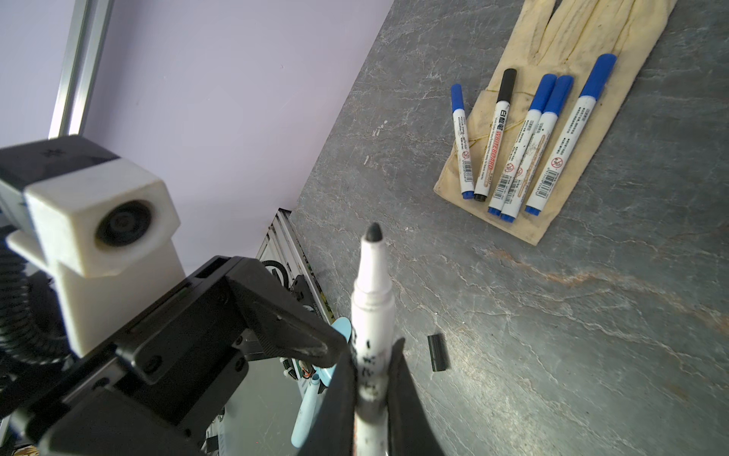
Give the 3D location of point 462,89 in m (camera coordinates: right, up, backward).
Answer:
(0.125, 0.164, -0.344)

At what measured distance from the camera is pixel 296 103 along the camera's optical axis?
1.830ft

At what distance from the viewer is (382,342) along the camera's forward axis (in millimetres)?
77

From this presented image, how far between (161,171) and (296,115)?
0.288 metres

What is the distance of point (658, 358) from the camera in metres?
0.177

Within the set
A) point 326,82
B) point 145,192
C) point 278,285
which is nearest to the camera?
point 145,192

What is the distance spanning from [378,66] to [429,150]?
0.237m

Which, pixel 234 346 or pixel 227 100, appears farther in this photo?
pixel 227 100

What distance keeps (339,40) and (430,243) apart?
452 mm

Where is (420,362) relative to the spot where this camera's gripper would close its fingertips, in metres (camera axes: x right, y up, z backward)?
(0.062, -0.108, -0.210)

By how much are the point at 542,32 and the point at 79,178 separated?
38.0 centimetres

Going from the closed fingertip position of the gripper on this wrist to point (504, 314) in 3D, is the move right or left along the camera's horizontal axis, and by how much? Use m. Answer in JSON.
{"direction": "right", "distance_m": 0.134}

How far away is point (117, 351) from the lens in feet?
0.384

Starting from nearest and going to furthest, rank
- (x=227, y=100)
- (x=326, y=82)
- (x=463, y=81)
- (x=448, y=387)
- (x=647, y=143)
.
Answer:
(x=647, y=143) → (x=448, y=387) → (x=463, y=81) → (x=227, y=100) → (x=326, y=82)

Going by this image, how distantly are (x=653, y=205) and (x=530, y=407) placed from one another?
0.181m

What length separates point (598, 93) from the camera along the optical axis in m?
0.218

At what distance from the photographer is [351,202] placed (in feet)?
1.517

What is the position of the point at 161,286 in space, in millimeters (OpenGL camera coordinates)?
(-114, -34, -140)

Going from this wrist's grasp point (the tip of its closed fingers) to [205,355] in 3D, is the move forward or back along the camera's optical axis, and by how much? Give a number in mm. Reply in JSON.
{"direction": "forward", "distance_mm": 54}

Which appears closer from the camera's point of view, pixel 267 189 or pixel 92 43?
pixel 92 43

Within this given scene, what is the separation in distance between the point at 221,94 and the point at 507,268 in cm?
55.2

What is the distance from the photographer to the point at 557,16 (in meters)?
0.266

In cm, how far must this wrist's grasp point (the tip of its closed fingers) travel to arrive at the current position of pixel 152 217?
10.2

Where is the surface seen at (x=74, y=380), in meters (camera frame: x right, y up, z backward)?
(-0.127, -0.065, -0.110)

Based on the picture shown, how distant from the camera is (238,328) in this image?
0.167 meters

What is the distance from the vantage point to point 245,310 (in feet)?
0.538
